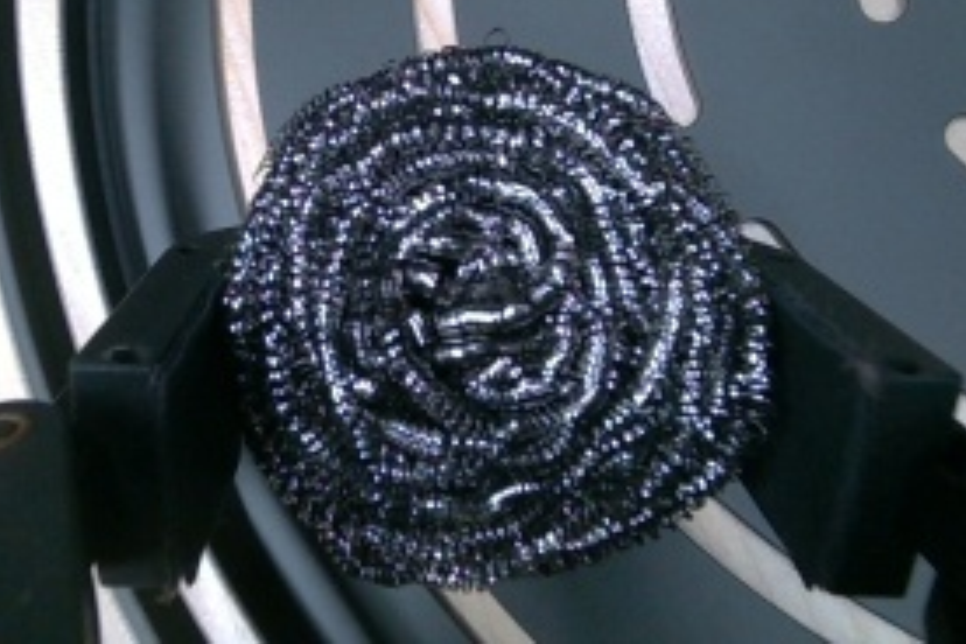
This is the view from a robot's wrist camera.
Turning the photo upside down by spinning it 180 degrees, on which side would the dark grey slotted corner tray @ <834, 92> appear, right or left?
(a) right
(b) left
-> b
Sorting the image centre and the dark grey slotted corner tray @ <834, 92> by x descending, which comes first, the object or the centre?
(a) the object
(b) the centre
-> a
